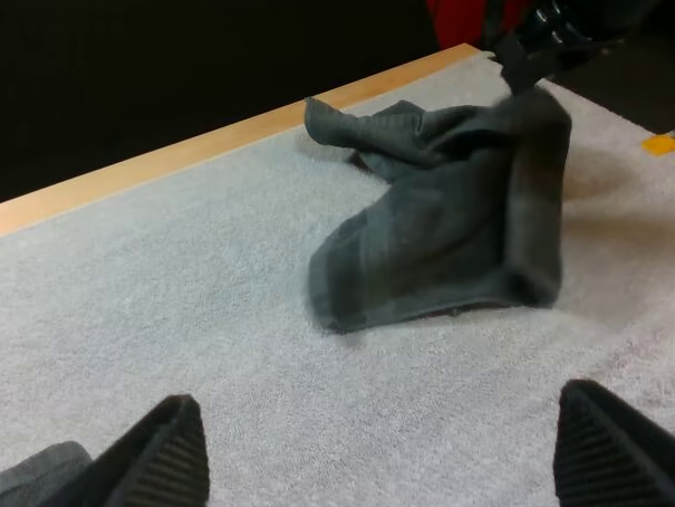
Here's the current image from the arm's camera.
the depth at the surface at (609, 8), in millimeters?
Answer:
404
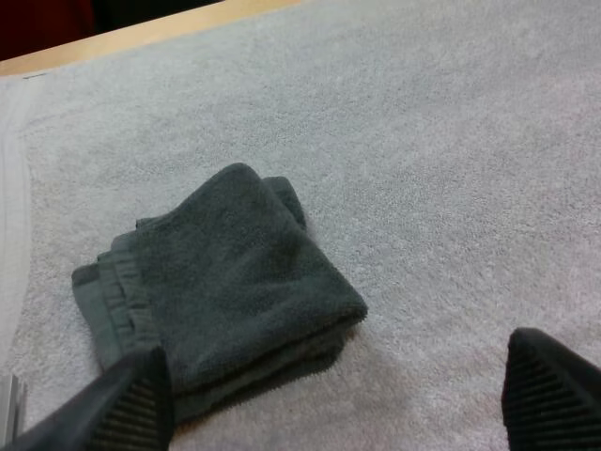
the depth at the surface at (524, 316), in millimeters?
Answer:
355
